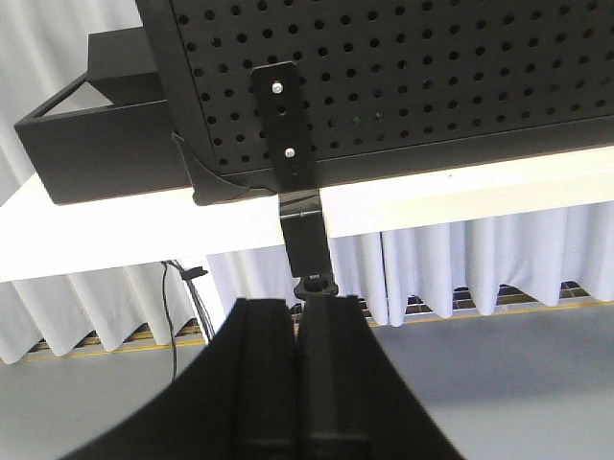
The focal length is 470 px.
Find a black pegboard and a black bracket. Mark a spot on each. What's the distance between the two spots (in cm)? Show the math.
Black pegboard: pixel (399, 74), depth ≈ 30.7 cm
Black bracket: pixel (275, 81), depth ≈ 30.7 cm
Gap in the image plane ≈ 8.0 cm
Depth gap = 30.7 - 30.7 = 0.0 cm
Distance = √(gap in the image plane² + depth gap²) = √(8.0² + 0.0²) = 8.0 cm
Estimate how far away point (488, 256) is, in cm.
121.8
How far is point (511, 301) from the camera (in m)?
1.331
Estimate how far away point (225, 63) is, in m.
0.304
